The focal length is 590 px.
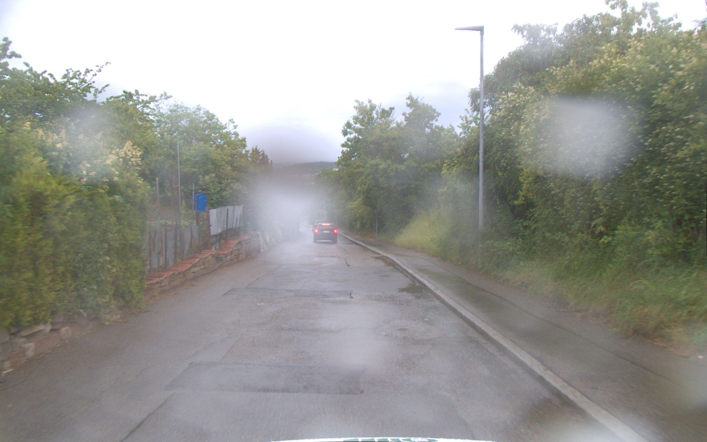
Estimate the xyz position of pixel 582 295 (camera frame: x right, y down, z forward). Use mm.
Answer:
(3240, 1076, 8618)

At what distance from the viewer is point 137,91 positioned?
36.0 meters

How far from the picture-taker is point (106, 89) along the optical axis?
33.8 metres

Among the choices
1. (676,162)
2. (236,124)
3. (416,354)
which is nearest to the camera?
(416,354)

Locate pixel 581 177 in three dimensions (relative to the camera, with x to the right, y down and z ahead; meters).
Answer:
(3.76, -0.64, 10.04)

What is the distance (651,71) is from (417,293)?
21.4ft

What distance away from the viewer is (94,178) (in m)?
7.90

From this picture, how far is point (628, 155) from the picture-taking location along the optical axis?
875 cm

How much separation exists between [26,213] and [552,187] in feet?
31.9

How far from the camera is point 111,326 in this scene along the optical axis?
847 centimetres

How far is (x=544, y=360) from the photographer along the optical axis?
6.23 metres

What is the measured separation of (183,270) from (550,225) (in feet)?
26.3

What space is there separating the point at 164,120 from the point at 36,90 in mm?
7537

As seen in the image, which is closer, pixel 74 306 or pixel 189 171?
pixel 74 306

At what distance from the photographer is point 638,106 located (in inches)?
321

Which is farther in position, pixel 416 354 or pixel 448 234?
pixel 448 234

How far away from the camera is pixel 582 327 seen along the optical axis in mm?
7627

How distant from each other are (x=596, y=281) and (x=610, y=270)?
55cm

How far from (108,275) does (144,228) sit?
1887mm

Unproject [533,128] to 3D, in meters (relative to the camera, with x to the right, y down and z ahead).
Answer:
(3.28, -1.60, 11.20)

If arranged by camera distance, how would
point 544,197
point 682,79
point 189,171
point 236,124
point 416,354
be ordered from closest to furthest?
point 416,354 < point 682,79 < point 544,197 < point 189,171 < point 236,124

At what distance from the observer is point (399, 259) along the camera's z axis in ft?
71.6
